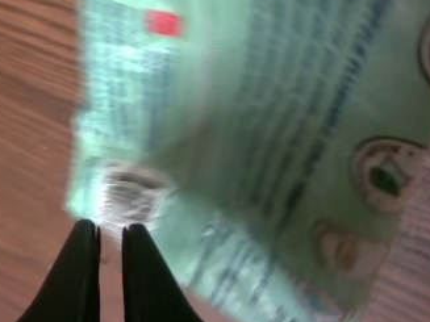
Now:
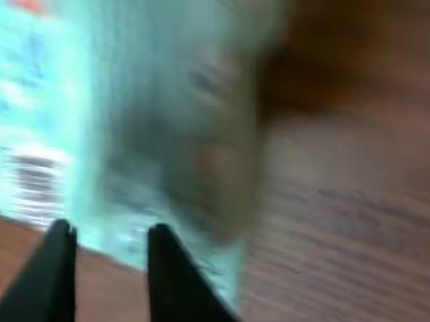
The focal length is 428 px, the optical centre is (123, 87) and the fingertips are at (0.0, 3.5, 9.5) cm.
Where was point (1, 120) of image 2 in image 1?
[101, 133]
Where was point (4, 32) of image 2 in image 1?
[124, 50]
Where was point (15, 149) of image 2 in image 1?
[118, 165]
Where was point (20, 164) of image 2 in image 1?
[124, 183]
